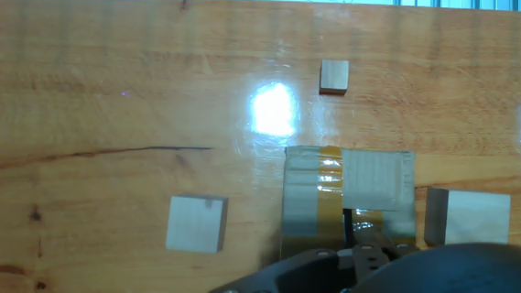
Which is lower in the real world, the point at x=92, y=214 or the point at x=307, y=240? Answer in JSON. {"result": "point at x=92, y=214"}
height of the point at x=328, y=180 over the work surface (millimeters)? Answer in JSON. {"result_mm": 114}
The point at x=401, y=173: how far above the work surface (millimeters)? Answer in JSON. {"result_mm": 114}
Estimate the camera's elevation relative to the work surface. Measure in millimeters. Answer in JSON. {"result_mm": 454}
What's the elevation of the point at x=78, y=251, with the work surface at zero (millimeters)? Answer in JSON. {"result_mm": 0}
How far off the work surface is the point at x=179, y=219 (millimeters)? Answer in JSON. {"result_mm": 48}
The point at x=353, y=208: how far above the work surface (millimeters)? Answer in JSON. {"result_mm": 113}
